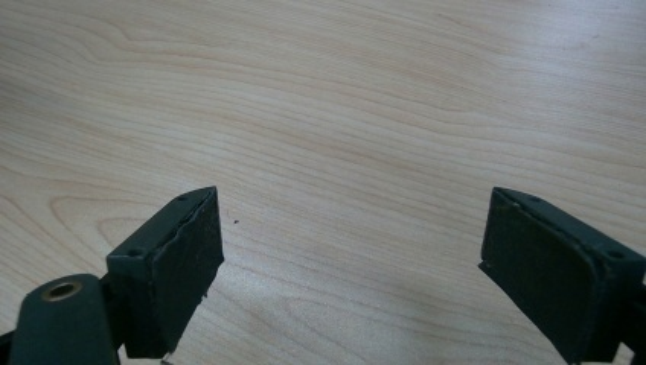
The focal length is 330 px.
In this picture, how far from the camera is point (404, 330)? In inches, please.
It's about 4.6 in away.
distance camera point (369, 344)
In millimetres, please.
Roughly 114 mm from the viewpoint.
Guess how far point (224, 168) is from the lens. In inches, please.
6.2 in, roughly.
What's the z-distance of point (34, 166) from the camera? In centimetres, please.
I'd estimate 15.9 cm.
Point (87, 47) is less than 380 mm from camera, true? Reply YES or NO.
YES
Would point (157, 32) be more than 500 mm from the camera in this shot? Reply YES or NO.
NO
